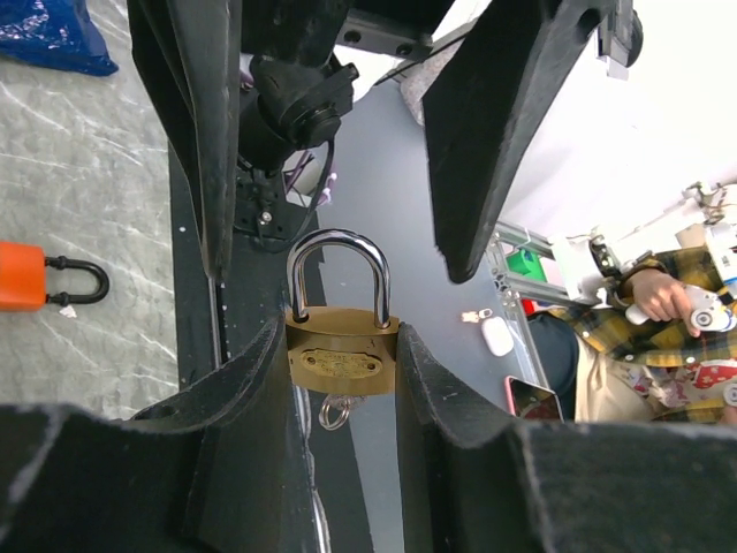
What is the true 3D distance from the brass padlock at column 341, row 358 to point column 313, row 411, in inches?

10.8 inches

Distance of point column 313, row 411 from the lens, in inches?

15.8 inches

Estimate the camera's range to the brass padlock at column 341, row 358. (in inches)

5.8 inches

